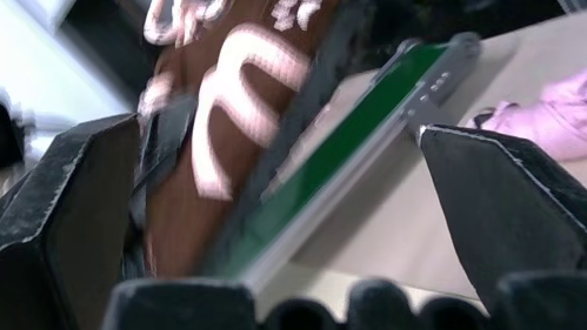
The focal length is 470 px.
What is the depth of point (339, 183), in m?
0.43
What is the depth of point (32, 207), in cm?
6.3
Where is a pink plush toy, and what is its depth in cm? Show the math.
Location: (580, 112)
Edges: (545, 86), (577, 158)
Size in pixels = √((577 − 545)² + (158 − 86)²) = 79 px
Real size ≈ 6.0 cm
Depth = focal length × real size / size in pixels = 470 × 6.0 / 79 = 35.7 cm
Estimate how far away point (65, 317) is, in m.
0.07
